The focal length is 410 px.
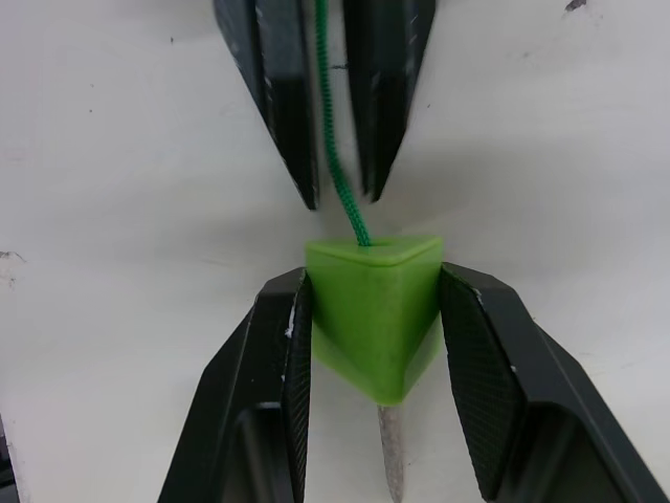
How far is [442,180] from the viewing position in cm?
10.0

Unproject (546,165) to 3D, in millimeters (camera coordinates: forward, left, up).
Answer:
(101, -53, 21)

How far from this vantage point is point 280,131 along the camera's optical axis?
0.08 metres

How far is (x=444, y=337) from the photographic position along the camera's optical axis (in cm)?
9.6

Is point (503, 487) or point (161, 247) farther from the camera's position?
point (161, 247)

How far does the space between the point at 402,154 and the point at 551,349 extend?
56 millimetres

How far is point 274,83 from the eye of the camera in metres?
0.07

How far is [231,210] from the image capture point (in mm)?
101

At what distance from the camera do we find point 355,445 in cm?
9.7

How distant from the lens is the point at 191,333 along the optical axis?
101mm

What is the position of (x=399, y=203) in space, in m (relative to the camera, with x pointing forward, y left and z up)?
(0.100, -0.016, 0.011)

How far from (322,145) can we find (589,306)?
78 mm

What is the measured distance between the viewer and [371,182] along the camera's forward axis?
8.9cm

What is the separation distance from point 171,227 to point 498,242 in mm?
81

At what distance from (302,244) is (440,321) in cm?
3.8

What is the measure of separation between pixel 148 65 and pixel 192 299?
0.06 meters

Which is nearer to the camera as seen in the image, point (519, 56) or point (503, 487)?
point (503, 487)

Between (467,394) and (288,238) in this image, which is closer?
(467,394)

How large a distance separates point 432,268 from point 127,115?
0.271ft

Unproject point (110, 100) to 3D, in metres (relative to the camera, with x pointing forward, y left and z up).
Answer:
(0.101, 0.056, 0.037)

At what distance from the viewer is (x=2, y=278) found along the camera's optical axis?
0.10 metres
